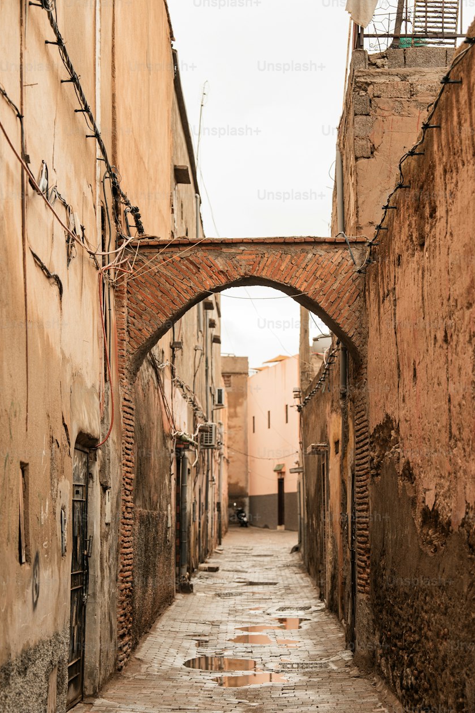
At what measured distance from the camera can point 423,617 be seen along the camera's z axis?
20.7 ft

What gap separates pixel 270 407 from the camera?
41.7m

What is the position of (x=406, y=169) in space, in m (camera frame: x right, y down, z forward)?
(1.31, -1.45, 7.08)

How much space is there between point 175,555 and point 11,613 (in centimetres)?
1156

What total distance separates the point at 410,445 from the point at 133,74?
6.20m

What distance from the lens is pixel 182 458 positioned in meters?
17.0

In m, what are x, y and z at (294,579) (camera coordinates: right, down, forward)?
(1.12, 4.38, 18.03)

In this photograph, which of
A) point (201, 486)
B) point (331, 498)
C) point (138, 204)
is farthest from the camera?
point (201, 486)

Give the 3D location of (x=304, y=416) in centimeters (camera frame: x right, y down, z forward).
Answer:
(155, 139, 2138)

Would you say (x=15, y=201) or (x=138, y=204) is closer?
(x=15, y=201)

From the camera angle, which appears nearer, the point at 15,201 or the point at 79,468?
the point at 15,201

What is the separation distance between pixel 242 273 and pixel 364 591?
357cm

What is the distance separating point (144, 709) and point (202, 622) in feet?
16.9

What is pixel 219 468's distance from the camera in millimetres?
31551

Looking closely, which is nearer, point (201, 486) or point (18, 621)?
point (18, 621)

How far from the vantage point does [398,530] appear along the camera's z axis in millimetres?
7438

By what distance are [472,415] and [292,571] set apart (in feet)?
50.4

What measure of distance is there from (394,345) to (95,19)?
4064mm

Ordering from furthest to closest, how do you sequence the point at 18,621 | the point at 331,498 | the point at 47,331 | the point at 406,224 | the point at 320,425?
the point at 320,425, the point at 331,498, the point at 406,224, the point at 47,331, the point at 18,621

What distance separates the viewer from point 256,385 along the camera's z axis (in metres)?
43.5

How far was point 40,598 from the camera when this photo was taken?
5.74 meters

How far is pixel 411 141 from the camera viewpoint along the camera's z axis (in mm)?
11296

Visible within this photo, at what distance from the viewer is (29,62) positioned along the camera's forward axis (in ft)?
18.5
